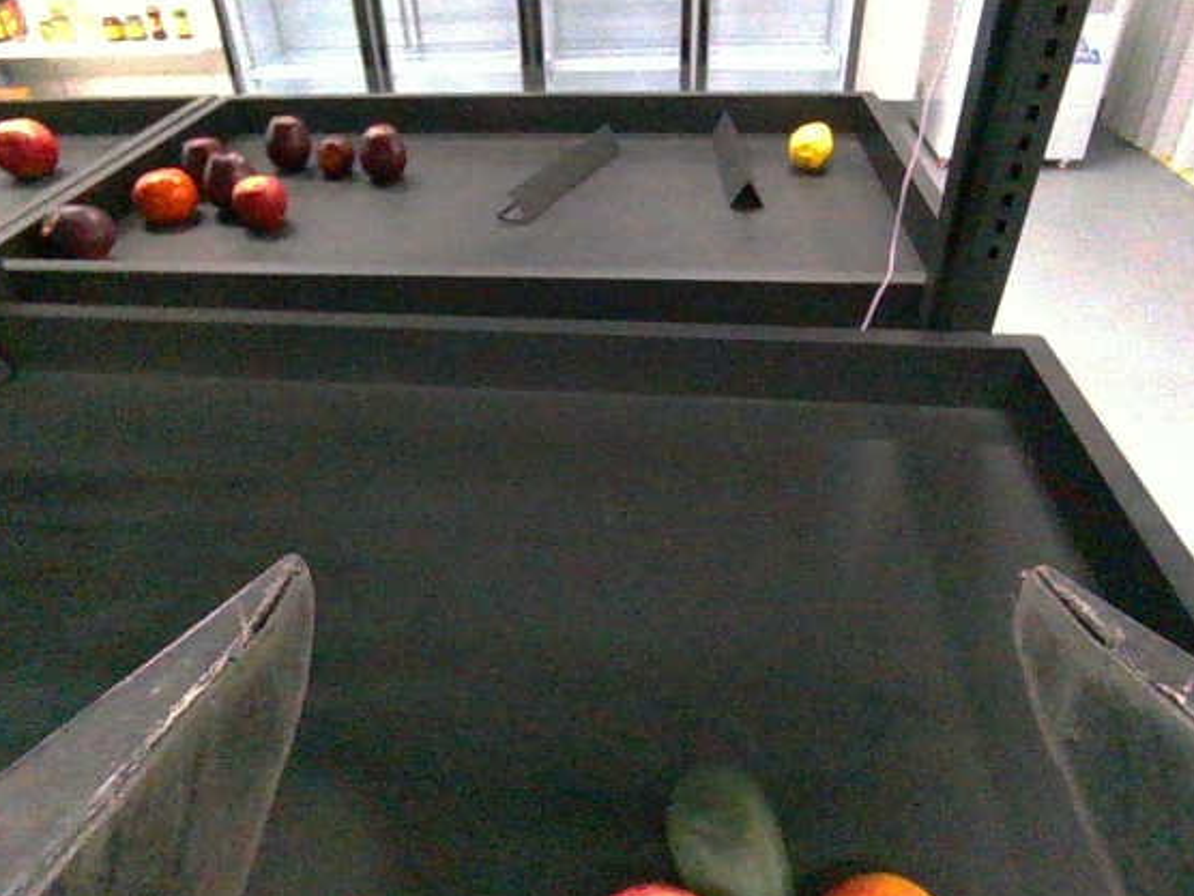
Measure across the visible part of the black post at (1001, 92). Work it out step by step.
True span: about 7.3 cm
Edges: (970, 83), (1056, 109)
Span in pixels = sqrt((1056 - 970)^2 + (109 - 83)^2) = 90 px
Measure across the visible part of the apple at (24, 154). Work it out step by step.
True span: about 9.5 cm
Edges: (24, 119), (24, 179)
Span in pixels = 179 - 119 = 60 px
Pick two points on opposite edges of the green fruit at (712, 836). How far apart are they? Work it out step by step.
True span: about 5.8 cm
Edges: (668, 836), (780, 836)
Span in pixels = 780 - 668 = 112 px
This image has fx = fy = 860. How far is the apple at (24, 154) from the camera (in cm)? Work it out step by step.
Depth = focal length * true span / span in pixels = 860 * 9.5 / 60 = 136.2 cm
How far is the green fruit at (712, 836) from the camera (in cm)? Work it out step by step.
Depth = focal length * true span / span in pixels = 860 * 5.8 / 112 = 44.5 cm
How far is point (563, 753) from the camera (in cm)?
52.1
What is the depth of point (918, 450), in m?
0.765
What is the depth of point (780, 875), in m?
0.421
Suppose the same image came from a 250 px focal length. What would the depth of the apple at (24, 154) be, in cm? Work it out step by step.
Depth = focal length * true span / span in pixels = 250 * 9.5 / 60 = 39.6 cm
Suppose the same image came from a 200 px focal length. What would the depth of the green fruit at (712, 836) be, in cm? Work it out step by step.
Depth = focal length * true span / span in pixels = 200 * 5.8 / 112 = 10.4 cm
